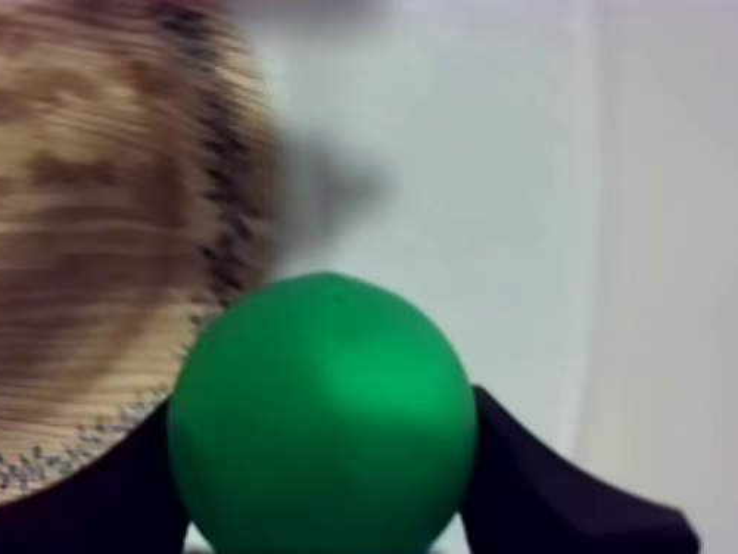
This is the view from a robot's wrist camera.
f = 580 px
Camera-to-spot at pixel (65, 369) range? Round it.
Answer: roughly 25 centimetres
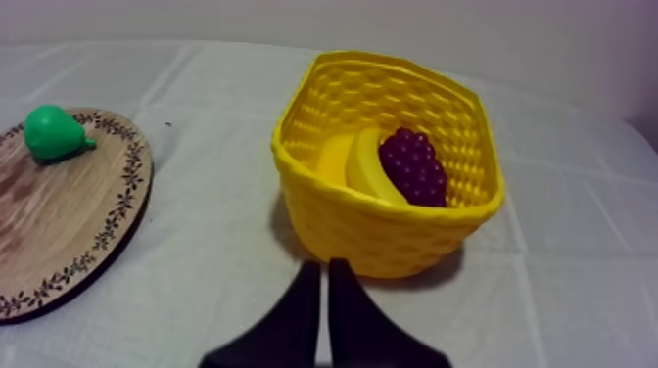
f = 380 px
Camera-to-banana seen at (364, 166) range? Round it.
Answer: roughly 36 centimetres
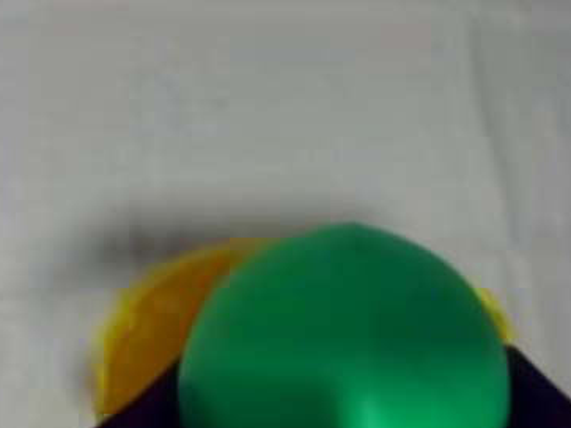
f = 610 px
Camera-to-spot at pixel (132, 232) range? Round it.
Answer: roughly 35 centimetres
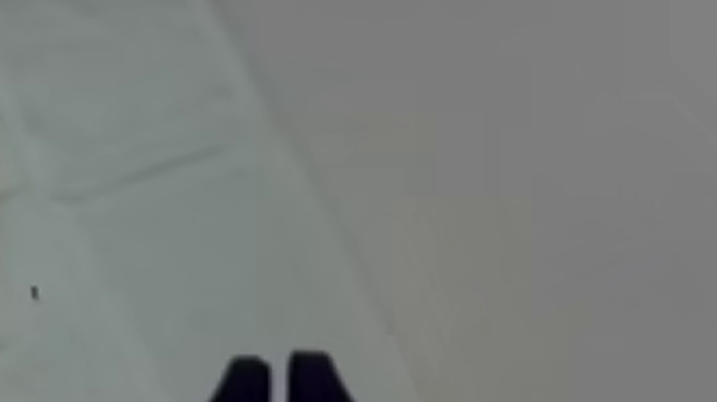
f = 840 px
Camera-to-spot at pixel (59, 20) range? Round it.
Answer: roughly 51 centimetres
